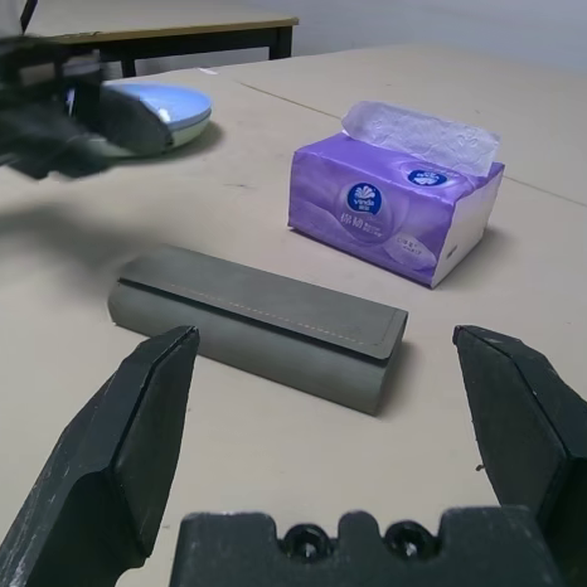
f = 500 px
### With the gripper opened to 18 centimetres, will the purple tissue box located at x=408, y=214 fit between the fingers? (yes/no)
yes

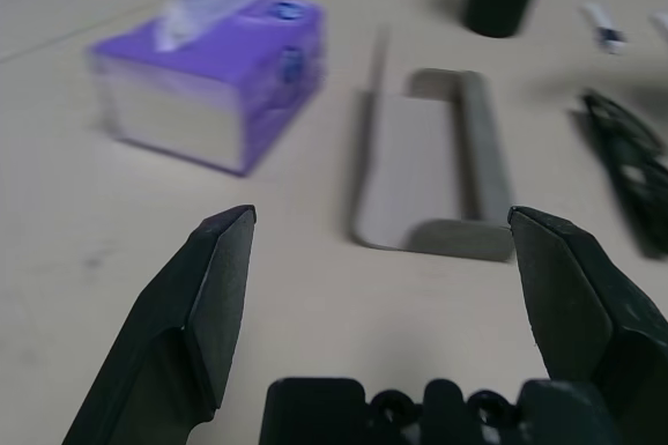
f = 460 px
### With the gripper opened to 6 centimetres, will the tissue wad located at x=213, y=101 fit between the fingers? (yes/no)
no

